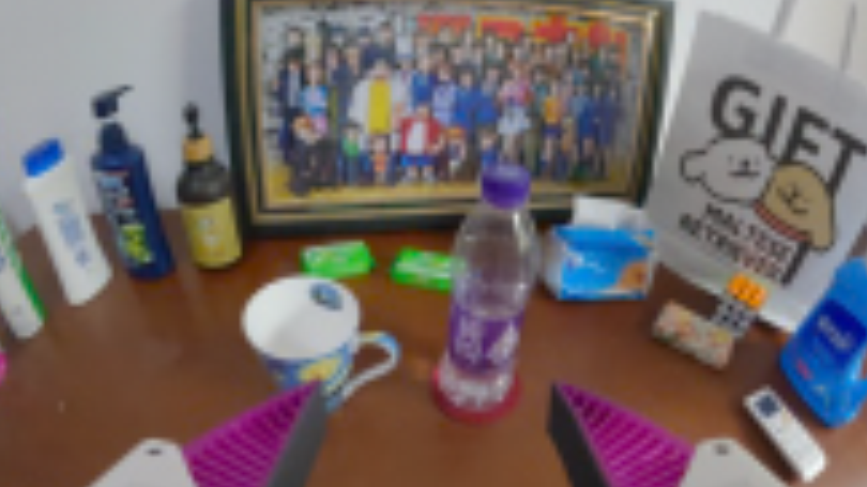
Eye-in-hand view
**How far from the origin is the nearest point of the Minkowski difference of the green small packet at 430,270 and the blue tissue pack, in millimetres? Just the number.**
106

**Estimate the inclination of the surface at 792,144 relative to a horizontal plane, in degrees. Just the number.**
87

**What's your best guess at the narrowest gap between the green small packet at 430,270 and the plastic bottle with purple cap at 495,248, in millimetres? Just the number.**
145

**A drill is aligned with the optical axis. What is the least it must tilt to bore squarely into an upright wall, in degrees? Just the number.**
37

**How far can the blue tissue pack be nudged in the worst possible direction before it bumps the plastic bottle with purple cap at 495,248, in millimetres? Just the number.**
137

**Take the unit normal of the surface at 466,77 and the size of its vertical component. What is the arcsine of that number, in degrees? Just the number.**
13

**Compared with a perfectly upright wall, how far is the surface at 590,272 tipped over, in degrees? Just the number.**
23

